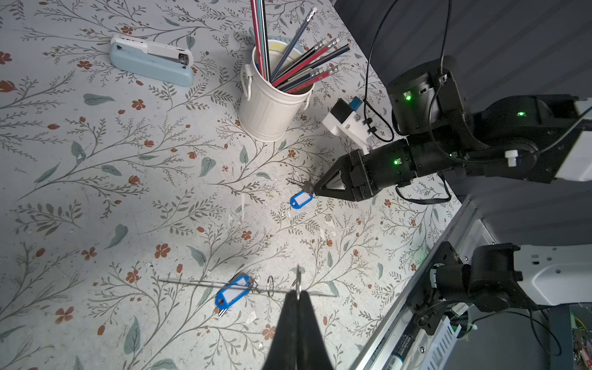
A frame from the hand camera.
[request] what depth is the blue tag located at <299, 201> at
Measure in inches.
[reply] about 14.3 inches
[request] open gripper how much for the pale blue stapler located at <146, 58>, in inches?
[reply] about 2.0 inches
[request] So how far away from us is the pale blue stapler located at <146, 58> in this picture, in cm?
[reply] about 30.1 centimetres
